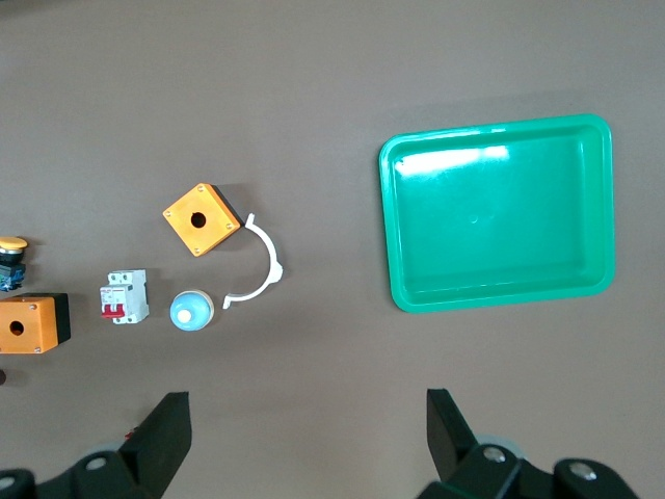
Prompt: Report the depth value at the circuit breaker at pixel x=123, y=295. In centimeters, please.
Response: 57.0

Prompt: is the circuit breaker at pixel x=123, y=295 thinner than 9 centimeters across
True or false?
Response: true

